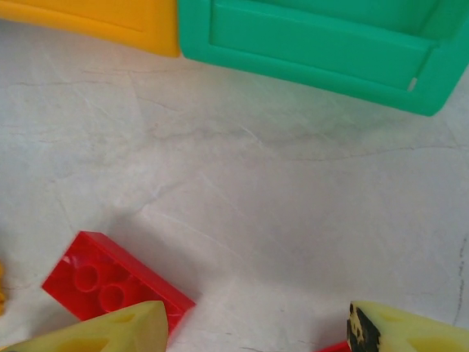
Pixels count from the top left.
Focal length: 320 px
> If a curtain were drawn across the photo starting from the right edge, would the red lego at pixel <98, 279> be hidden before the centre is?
no
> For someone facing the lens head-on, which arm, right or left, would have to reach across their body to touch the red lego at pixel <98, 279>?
left
